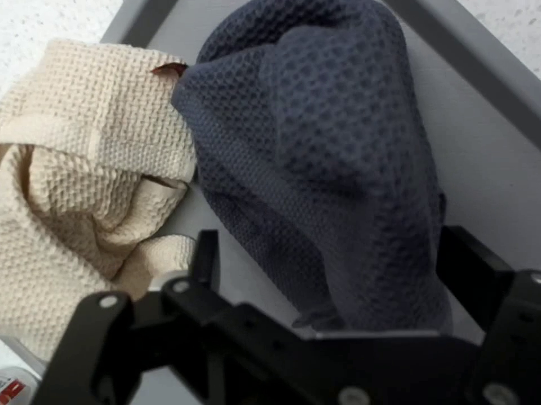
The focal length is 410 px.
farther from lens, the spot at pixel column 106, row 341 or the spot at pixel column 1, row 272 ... the spot at pixel column 1, row 272
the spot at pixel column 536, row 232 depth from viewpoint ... 9.5 in
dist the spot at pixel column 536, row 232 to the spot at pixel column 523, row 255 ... 0.6 in
